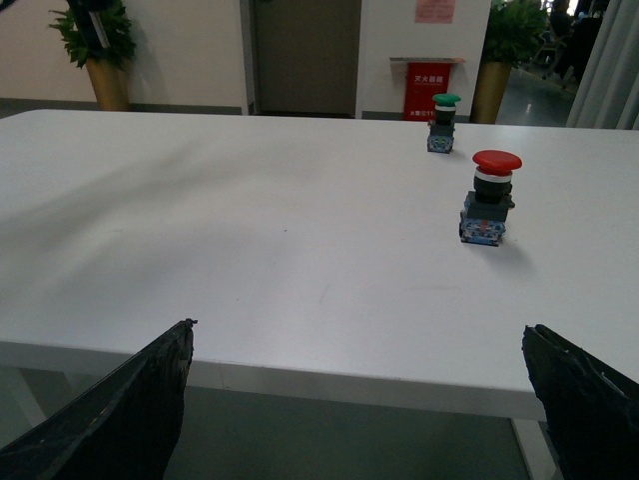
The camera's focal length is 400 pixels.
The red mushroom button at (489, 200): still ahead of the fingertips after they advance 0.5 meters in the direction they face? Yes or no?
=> no
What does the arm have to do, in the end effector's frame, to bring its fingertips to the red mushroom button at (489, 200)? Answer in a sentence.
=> Using the gripper's own axes, the move from the fingertips to the red mushroom button at (489, 200) is 130 millimeters right, 61 millimeters down and 223 millimeters forward.
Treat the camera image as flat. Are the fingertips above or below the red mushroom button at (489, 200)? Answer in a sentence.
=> In the camera image, the fingertips are below the red mushroom button at (489, 200).
